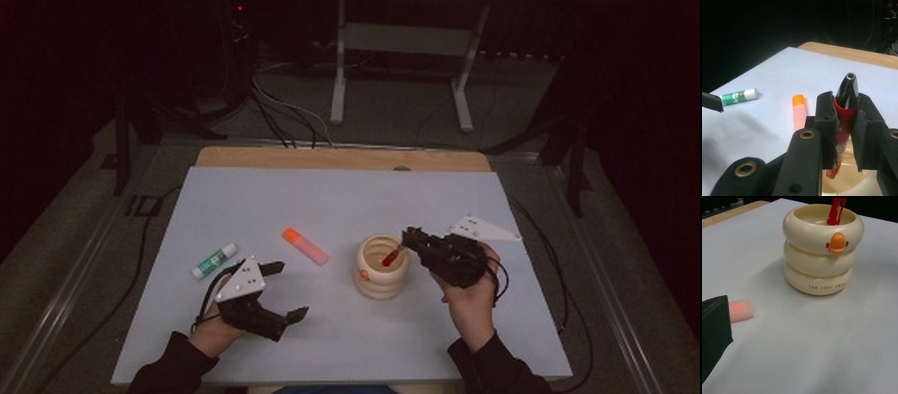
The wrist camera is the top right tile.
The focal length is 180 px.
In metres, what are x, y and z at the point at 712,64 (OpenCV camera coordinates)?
(-0.440, -0.173, 0.966)

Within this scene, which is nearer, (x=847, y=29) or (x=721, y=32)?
(x=721, y=32)

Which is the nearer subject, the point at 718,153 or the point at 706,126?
the point at 718,153

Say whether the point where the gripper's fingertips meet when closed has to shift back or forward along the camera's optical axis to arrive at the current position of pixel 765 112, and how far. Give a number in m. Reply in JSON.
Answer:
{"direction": "forward", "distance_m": 0.296}

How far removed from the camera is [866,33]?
4.796ft

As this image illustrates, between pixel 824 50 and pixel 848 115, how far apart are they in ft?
1.824

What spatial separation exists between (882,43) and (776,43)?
102.3 centimetres

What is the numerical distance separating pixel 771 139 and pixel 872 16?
1.422m

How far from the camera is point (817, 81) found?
0.447m

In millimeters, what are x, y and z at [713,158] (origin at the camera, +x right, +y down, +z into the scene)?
(-155, 110, 342)

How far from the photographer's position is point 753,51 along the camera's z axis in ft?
3.675

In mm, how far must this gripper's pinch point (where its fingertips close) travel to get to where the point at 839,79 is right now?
332

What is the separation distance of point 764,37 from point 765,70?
0.679 m

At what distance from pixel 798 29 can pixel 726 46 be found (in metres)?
0.593

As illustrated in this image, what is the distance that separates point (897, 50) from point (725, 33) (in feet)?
4.874

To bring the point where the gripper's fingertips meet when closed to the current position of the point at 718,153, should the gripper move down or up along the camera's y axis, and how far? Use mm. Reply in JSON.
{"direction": "down", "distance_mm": 96}

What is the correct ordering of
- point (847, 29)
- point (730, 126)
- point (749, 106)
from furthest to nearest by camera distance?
point (847, 29), point (749, 106), point (730, 126)

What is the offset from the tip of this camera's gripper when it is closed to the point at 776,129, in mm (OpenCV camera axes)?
(-68, 55, 247)

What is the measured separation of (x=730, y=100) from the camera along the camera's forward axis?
456 mm

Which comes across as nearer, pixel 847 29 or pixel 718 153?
pixel 718 153

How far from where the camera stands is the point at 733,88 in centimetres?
52.6

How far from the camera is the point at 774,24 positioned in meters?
1.200

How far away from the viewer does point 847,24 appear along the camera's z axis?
1.491 metres

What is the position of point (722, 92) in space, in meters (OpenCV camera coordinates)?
(-0.211, -0.015, 0.524)

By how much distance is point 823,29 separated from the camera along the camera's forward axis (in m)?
1.606

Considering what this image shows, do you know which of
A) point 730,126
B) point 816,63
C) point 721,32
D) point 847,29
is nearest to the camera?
point 730,126

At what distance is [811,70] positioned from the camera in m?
0.496
